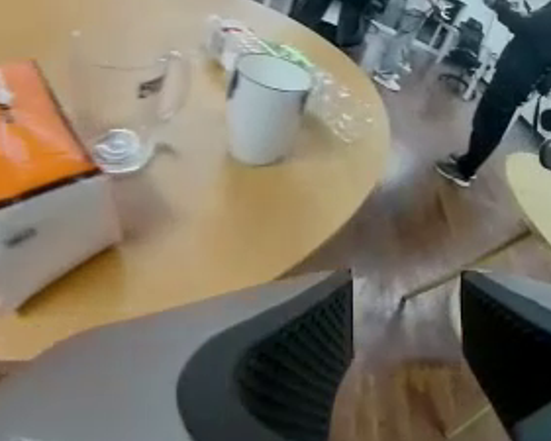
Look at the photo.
the spot at x=418, y=294 vs the spot at x=455, y=110 farther: The spot at x=455, y=110.
farthest of the spot at x=426, y=244 and the spot at x=530, y=208: The spot at x=426, y=244.
the spot at x=471, y=28 distance to camera: 308.4 cm.
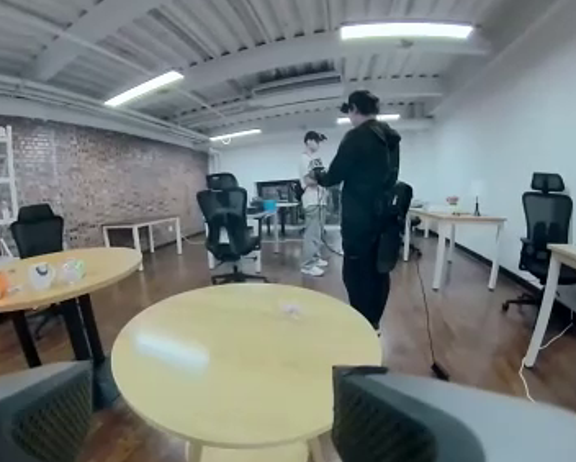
the spot at x=344, y=215 vs the spot at x=344, y=287 farther: The spot at x=344, y=287.
farthest of the spot at x=107, y=56 and the spot at x=288, y=79: The spot at x=288, y=79.
the spot at x=310, y=95 distance to camera: 402.4 cm.
